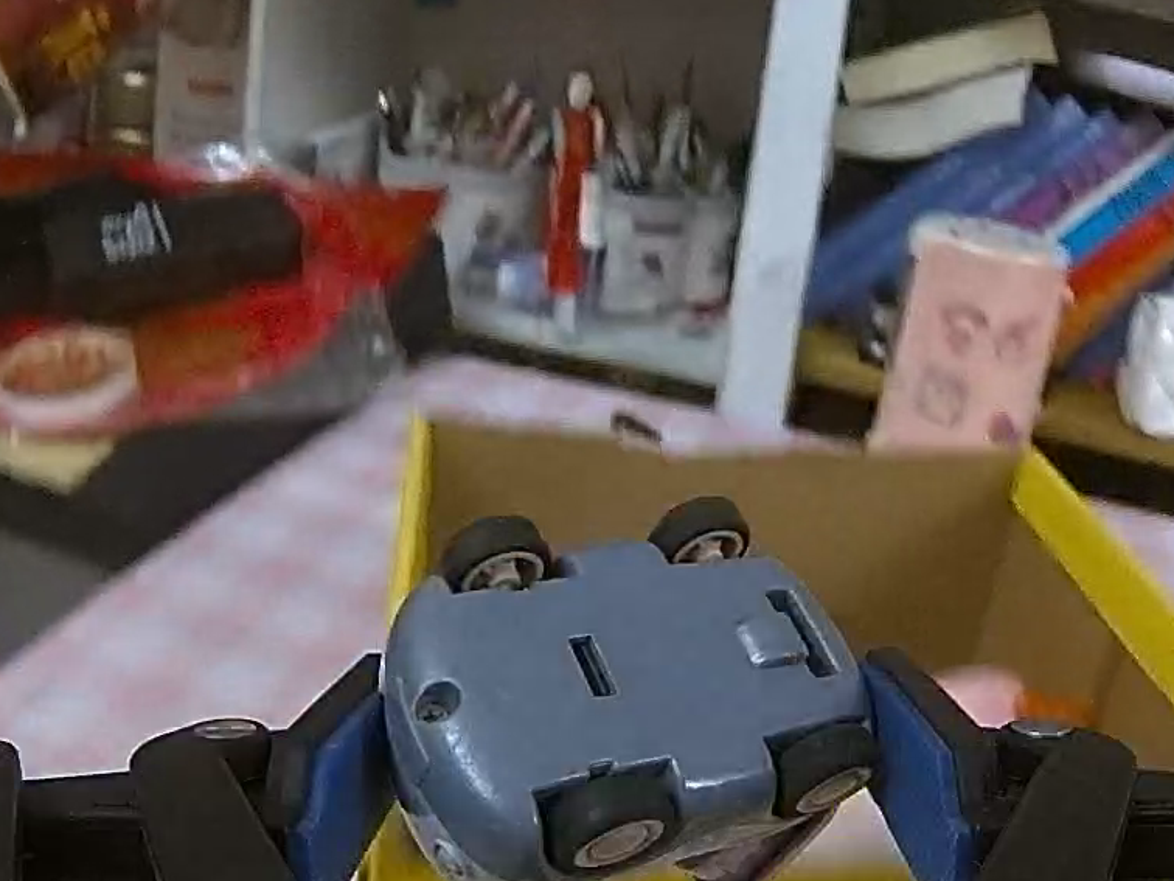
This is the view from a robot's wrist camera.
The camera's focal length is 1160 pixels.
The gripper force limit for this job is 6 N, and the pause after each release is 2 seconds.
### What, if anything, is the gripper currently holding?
A grey-blue toy car

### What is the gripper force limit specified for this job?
6 N

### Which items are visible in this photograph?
A toy car, an open box with yellow edges, a checked cloth, a pink container, books, and cups of pens or similar tools are visible.

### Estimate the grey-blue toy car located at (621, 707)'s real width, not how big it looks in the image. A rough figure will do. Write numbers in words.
Fifty-three millimetres.

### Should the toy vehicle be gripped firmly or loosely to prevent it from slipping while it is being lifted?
Firmly

